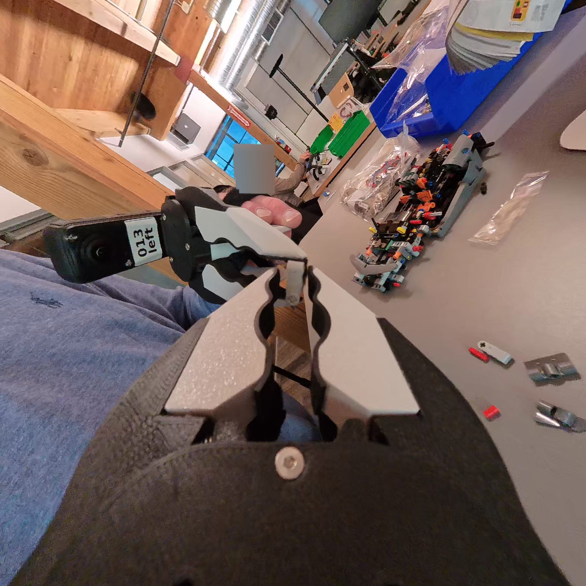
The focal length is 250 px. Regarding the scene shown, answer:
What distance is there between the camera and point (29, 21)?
2169mm

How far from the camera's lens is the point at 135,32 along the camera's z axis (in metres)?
2.783

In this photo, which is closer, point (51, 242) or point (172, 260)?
point (51, 242)

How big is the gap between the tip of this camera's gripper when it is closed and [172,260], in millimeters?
141

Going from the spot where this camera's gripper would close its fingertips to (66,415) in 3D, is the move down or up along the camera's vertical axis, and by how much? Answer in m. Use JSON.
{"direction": "down", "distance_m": 0.113}

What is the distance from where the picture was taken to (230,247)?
0.713ft

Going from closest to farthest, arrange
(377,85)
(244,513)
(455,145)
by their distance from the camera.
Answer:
(244,513) < (455,145) < (377,85)

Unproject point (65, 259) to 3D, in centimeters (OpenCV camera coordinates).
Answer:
(-15.5, -2.3, 16.8)

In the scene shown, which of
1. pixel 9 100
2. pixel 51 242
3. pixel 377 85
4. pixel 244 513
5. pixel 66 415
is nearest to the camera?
pixel 244 513

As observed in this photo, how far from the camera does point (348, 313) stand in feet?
0.316

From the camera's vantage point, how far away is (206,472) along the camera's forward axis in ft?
0.157

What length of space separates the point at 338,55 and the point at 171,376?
1996mm

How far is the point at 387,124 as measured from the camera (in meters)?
0.551

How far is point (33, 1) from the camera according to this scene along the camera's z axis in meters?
2.118

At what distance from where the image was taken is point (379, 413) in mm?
63

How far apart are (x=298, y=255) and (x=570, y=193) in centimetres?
26.7

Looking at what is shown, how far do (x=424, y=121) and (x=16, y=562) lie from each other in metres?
0.657

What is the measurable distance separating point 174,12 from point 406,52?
5339 mm

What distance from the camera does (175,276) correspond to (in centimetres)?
75.3

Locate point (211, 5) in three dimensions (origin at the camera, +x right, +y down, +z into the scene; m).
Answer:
(-1.068, -3.783, 3.240)

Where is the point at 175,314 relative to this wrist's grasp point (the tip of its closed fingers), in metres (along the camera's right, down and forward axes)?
(-0.201, 0.052, 0.266)

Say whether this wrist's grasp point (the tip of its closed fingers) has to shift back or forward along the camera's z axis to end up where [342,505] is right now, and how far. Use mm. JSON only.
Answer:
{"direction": "back", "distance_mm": 109}

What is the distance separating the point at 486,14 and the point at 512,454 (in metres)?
0.424

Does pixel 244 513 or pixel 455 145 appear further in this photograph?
pixel 455 145

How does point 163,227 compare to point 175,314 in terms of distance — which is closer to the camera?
point 163,227

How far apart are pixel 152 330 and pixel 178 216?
0.177m

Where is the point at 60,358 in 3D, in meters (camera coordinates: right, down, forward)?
(-0.215, 0.060, 0.228)
